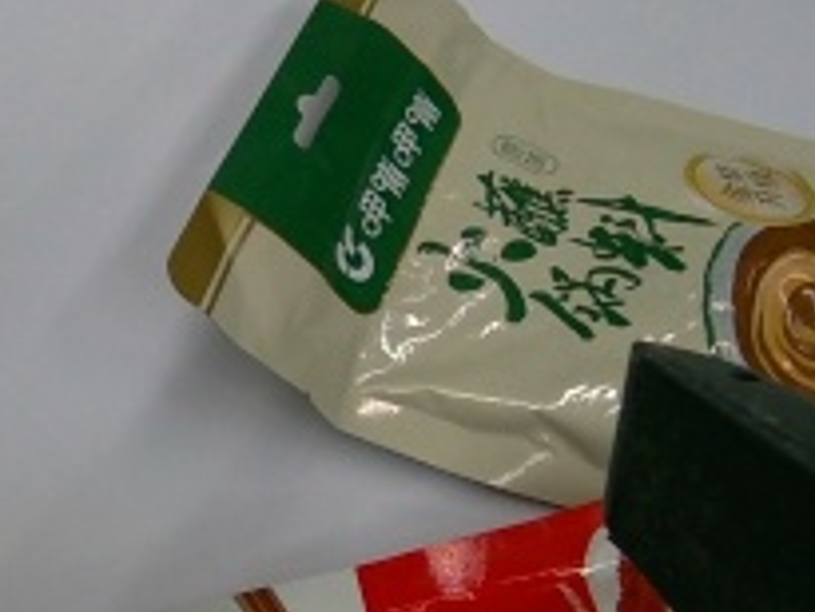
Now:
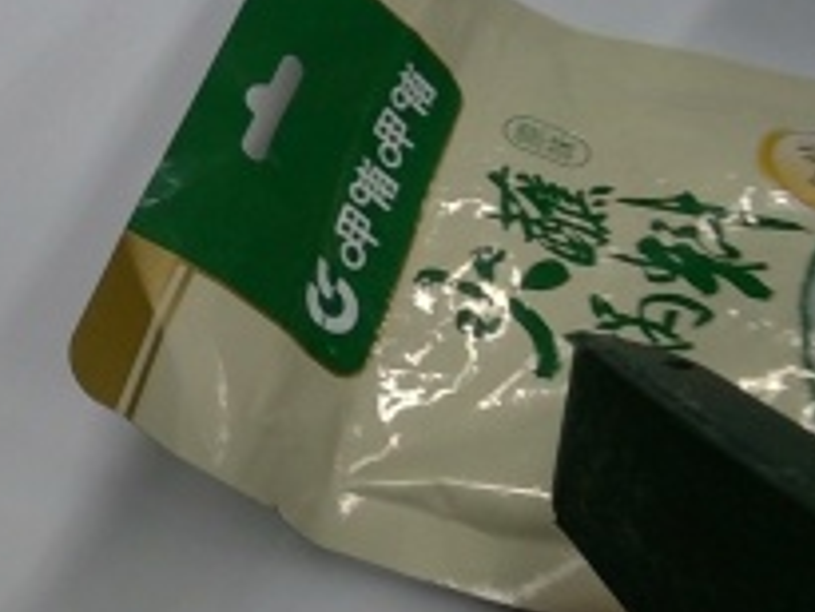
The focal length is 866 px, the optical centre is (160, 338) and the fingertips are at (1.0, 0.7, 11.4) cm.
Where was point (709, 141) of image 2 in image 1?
[648, 160]
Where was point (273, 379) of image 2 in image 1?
[309, 306]
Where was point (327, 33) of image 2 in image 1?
[360, 62]
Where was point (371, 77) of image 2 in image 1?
[391, 97]
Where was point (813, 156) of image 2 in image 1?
[725, 174]
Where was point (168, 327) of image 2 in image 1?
[236, 258]
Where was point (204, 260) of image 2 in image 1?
[263, 215]
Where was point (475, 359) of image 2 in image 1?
[460, 307]
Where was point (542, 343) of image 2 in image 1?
[512, 298]
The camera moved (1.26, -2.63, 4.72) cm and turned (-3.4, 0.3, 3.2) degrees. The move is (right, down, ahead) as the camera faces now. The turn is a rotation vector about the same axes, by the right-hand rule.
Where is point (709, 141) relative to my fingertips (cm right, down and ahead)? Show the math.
In image 1: (648, 160)
Lens distortion: small
Corrected for the turn = (648, 160) rotated by (3.4, -0.3, -3.2) degrees = (637, 79)
Parallax in x = 637 − 709 = -72 px
Pixels from centre = 637 − 160 = 477 px
Depth = (focal length × move right − pixels from centre × move ahead) ÷ parallax = (866 × 1.26 − 477 × 4.72) ÷ (-72) = (1091.16 − 2251.44) ÷ (-72) = -1160.28 ÷ (-72) = 16.1 cm
Right of the camera = (x − centre x) × depth ÷ focal length = (709 − 160) × 16.1 ÷ 866 = 10.2 cm
Down from the camera = (y − centre y) × depth ÷ focal length = (141 − 338) × 16.1 ÷ 866 = -3.7 cm
Offset = (right, down, depth) − fingertips = (10.2, -3.7, 16.1) − (1.0, 0.7, 11.4) = (9.2, -4.4, 4.7) cm
Would closing now pinch that exact spot? no
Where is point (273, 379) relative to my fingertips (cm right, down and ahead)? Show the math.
In image 1: (309, 306)
Lens distortion: small
Corrected for the turn = (309, 306) rotated by (3.4, -0.3, -3.2) degrees = (301, 246)
Parallax in y = 246 − 379 = -133 px
Pixels from centre = 246 − 338 = -92 px
Depth = (focal length × move down − pixels from centre × move ahead) ÷ parallax = (866 × (-2.63) − (-92) × 4.72) ÷ (-133) = (-2277.58 − (-434.24)) ÷ (-133) = -1843.34 ÷ (-133) = 13.9 cm
Right of the camera = (x − centre x) × depth ÷ focal length = (273 − 160) × 13.9 ÷ 866 = 1.8 cm
Down from the camera = (y − centre y) × depth ÷ focal length = (379 − 338) × 13.9 ÷ 866 = 0.7 cm
Offset = (right, down, depth) − fingertips = (1.8, 0.7, 13.9) − (1.0, 0.7, 11.4) = (0.8, 0.0, 2.5) cm
Would closing now pinch that exact spot? no
